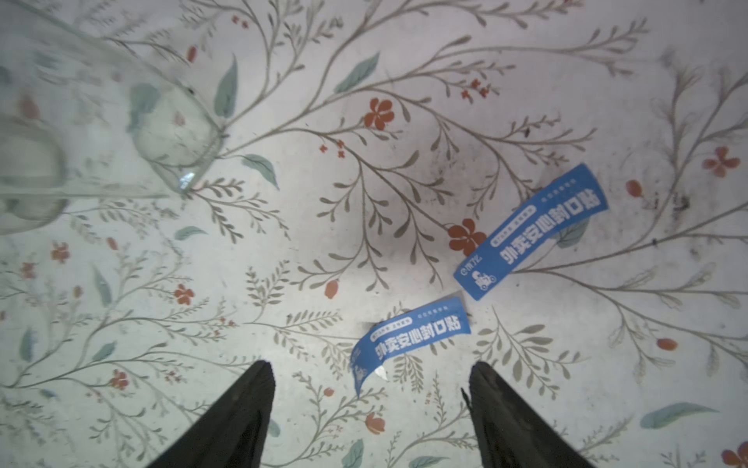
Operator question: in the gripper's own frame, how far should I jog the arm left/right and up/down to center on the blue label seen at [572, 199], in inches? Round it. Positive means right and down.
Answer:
[4, -2]
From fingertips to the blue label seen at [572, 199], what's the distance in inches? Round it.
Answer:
4
